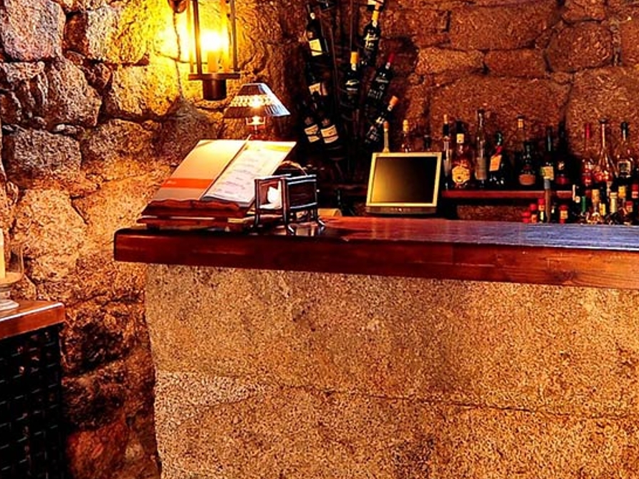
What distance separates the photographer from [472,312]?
8.41ft

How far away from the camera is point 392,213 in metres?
4.61

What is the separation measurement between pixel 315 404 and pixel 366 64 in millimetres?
2538

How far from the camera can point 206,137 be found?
4.46 meters

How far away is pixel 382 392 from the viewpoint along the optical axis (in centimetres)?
271

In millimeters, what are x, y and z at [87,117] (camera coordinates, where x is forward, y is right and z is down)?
(3872, -808, -436)

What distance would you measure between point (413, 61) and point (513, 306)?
2.63 metres

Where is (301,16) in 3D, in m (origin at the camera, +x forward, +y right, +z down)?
(5.02, -0.07, -1.04)

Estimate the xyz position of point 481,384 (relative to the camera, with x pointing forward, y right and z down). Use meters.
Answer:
(2.58, 0.39, 0.35)

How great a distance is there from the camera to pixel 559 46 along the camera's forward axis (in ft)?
15.2

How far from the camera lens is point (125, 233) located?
301 centimetres

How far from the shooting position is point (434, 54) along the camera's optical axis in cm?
489

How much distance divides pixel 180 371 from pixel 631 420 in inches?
48.6

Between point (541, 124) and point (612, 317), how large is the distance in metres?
2.40

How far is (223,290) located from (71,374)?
1.18 meters

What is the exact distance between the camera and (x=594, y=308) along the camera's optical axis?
2.42 metres

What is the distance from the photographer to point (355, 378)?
2.73 m
